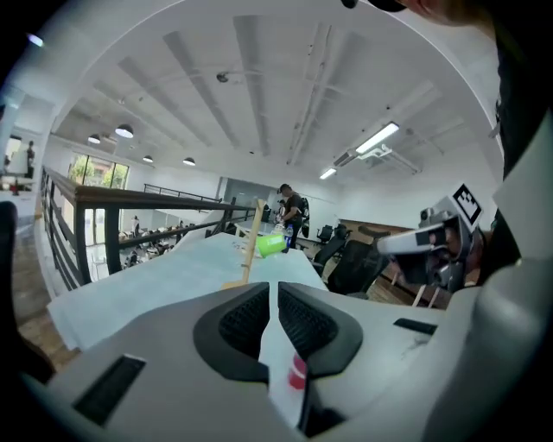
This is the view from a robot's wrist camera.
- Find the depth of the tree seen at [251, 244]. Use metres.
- 0.41 m
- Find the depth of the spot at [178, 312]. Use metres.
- 0.06 m
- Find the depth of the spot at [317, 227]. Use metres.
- 5.87 m
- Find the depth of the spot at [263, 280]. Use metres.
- 0.56 m
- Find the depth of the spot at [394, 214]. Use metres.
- 2.90 m
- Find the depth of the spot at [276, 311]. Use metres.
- 0.38 m
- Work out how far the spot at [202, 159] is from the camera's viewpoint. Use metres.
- 5.57 m
